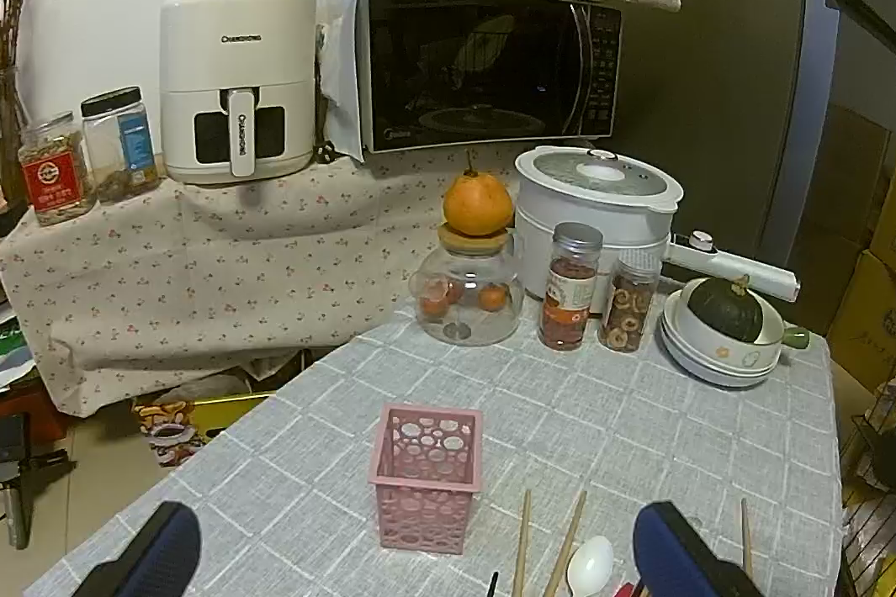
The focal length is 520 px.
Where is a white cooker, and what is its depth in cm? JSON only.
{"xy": [627, 198], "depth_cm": 56.3}
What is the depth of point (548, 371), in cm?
58.8
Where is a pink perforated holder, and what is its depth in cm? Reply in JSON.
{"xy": [426, 452], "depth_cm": 42.3}
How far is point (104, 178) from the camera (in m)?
0.616
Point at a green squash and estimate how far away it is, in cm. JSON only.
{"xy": [720, 303], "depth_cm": 53.2}
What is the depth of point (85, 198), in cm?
60.1
